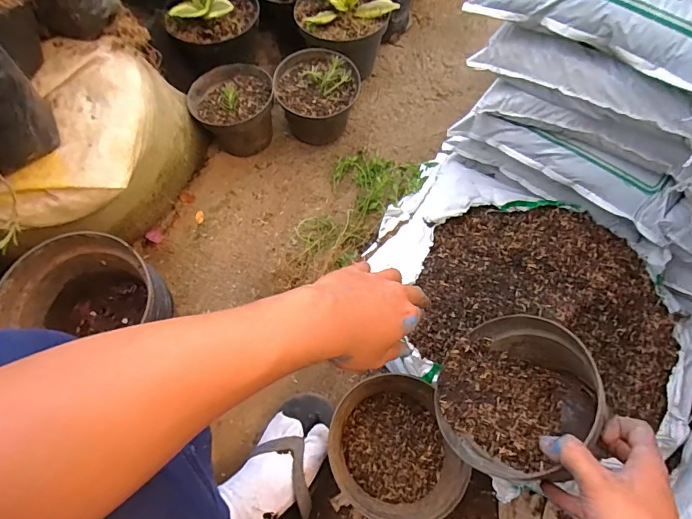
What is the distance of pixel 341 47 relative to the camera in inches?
31.56

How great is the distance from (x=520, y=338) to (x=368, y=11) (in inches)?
24.41

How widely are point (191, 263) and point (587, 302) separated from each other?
601mm

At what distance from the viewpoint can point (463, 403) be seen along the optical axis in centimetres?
47.0

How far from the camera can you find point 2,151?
0.486 m

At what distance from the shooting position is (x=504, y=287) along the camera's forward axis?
2.048ft

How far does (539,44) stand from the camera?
1.761ft

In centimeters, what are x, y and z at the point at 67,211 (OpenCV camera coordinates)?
(-35.1, -6.0, 55.5)

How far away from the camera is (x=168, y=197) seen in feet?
2.334

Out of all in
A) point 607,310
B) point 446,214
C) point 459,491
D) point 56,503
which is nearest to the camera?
point 56,503

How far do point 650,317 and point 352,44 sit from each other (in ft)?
2.154

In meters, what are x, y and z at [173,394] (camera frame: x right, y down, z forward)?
(-0.093, 0.073, 0.238)

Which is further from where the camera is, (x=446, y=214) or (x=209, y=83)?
(x=209, y=83)

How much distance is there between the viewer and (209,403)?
0.835 feet

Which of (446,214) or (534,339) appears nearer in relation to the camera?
(534,339)

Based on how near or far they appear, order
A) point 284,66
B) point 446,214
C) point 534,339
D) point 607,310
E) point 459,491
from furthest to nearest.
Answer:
point 284,66, point 446,214, point 607,310, point 459,491, point 534,339

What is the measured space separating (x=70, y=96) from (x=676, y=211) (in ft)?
2.656

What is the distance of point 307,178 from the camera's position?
80.5 cm

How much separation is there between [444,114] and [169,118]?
1.649ft

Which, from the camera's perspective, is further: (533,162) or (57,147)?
(533,162)

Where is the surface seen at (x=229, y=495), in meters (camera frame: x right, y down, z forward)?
(-0.147, 0.298, 0.556)

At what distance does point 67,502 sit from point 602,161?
2.172 feet

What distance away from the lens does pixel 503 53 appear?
570mm
